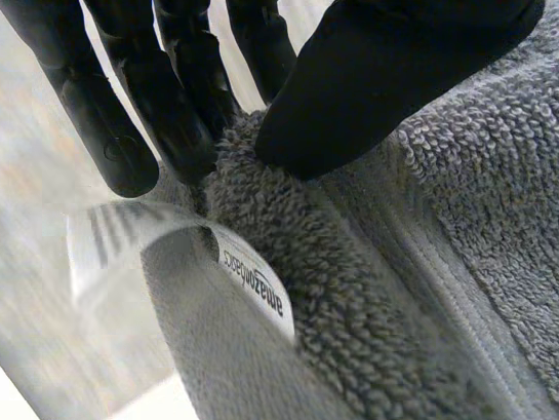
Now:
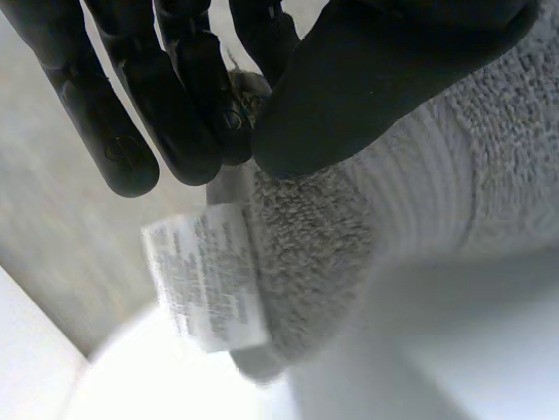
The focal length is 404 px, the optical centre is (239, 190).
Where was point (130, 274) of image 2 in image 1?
[118, 373]
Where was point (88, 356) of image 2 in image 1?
out of view
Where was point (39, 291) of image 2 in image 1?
[28, 385]
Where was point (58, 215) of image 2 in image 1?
[57, 314]
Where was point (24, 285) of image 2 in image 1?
[14, 380]
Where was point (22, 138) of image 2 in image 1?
[33, 242]
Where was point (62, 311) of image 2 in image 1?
[47, 406]
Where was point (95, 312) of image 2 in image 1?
[80, 408]
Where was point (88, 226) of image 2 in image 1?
[84, 326]
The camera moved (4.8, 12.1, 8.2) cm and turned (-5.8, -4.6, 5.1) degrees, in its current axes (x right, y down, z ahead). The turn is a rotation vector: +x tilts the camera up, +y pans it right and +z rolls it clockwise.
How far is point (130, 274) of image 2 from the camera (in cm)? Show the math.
Match in image 1: (118, 373)
Lens distortion: small
With the camera's turn undone = (118, 373) rotated by (5.8, 4.6, -5.1) degrees = (170, 331)
Shift in y = 331 - 274 = 57 px
Pixels from centre = 331 - 190 = 141 px
Depth = (focal length · move down - pixels from centre · move ahead) / shift = (404 · 12.1 - 141 · 8.2) / 57 = (4888.4 - 1156.2) / 57 = 3732.2 / 57 = 65.5 cm
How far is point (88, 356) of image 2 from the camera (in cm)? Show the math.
Match in image 1: out of view, so can't triangulate
Depth ≈ 63.4 cm
